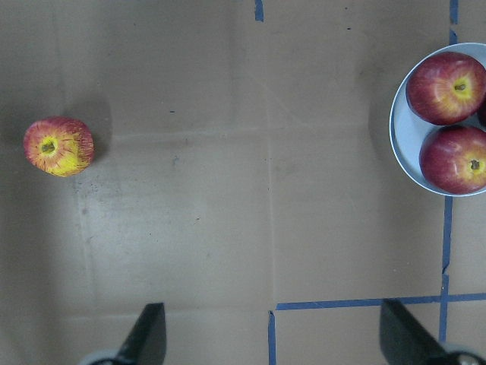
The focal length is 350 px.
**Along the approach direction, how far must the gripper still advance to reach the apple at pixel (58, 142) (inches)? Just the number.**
9.2

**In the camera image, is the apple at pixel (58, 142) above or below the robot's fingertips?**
above

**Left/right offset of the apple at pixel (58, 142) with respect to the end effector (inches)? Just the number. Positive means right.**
-8.6

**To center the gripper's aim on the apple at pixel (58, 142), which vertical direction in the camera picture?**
up

